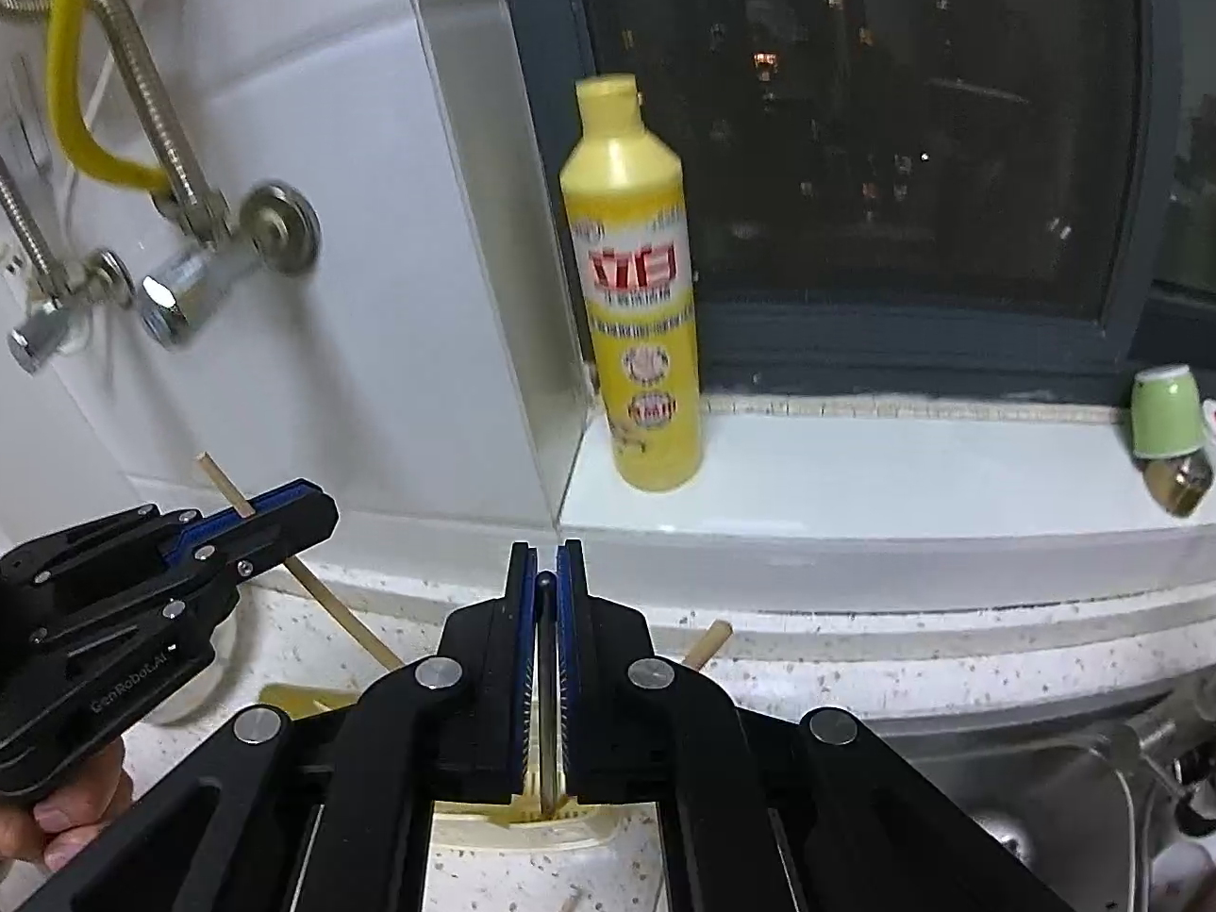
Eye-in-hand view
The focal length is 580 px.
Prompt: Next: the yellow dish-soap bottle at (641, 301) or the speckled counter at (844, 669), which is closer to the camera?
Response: The yellow dish-soap bottle is in front.

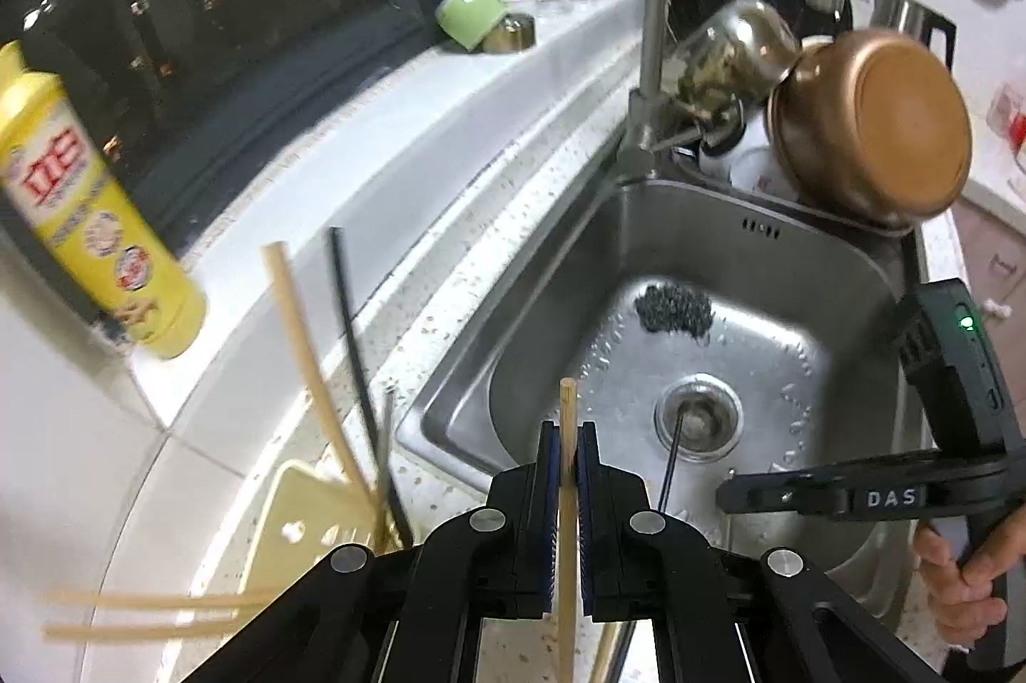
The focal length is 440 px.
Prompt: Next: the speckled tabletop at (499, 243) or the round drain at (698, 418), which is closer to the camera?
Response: The speckled tabletop is in front.

